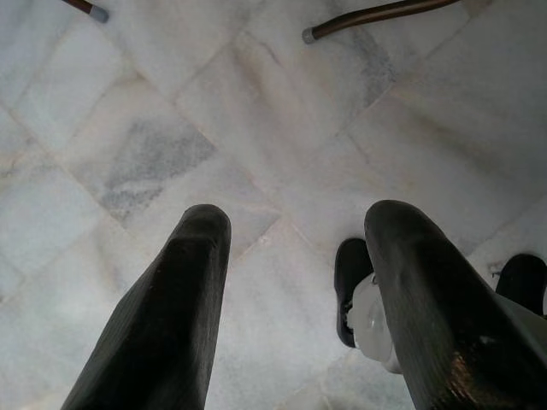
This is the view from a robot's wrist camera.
<question>Where along the depth axis is pixel x=153, y=49, counting from the camera, in mm? Just the number.</question>
<answer>700</answer>
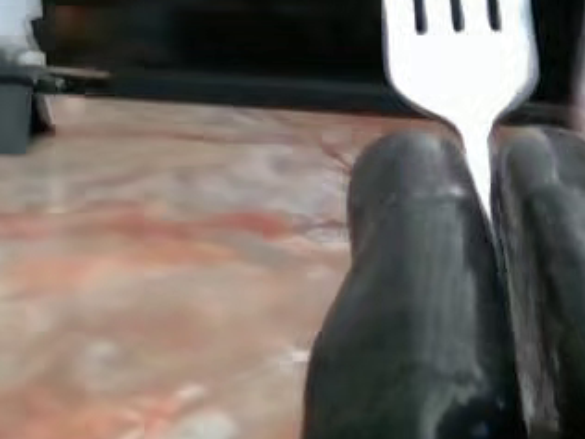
<question>Where along the depth axis is pixel x=0, y=132, counting from the camera, in mm? Just the number.</question>
<answer>738</answer>
